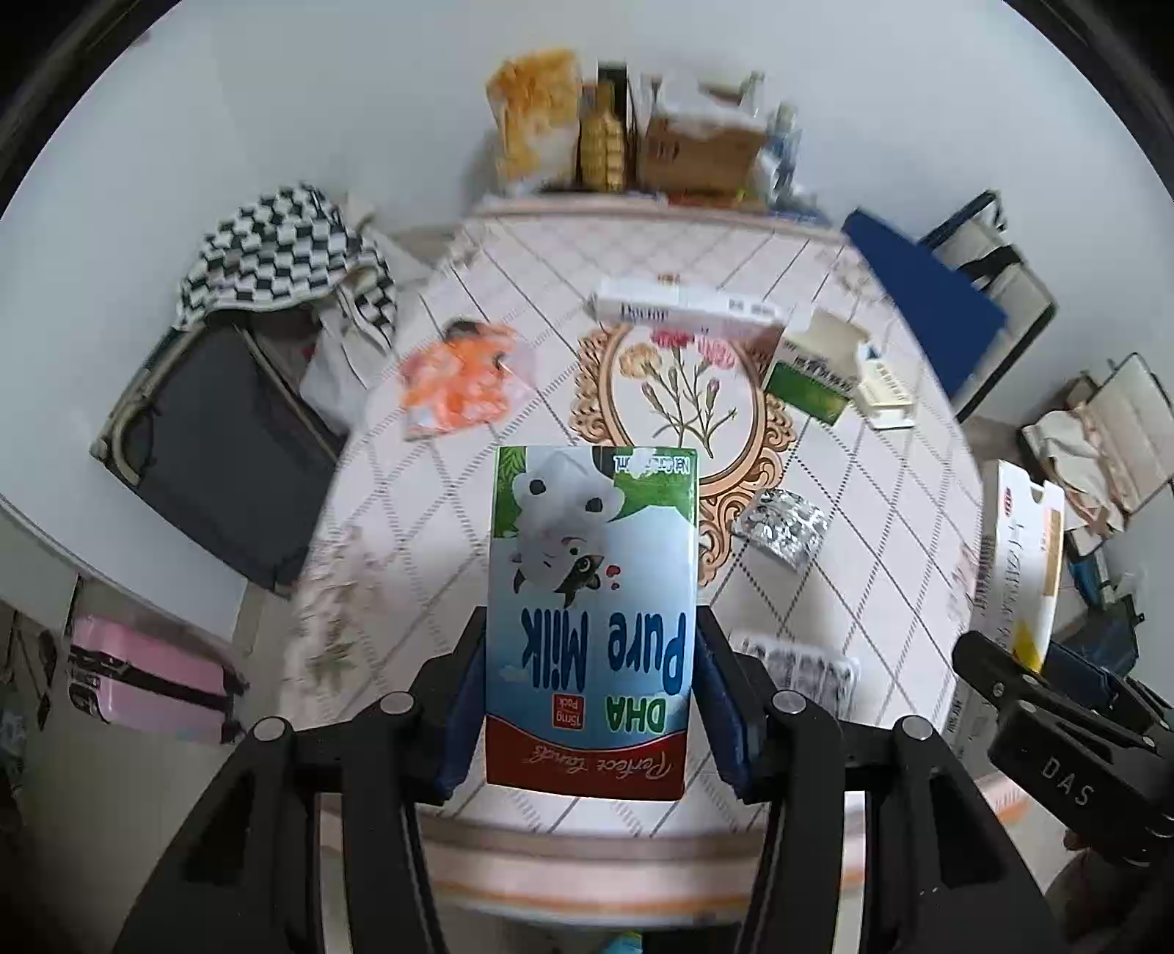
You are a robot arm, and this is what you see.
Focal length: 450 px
The nearer to the camera, of the brown cardboard box and the milk carton, is the milk carton.
A gripper closing on the milk carton needs an opening of about 4.6 centimetres.
The camera sees the worktop at a depth of 33.9 centimetres.
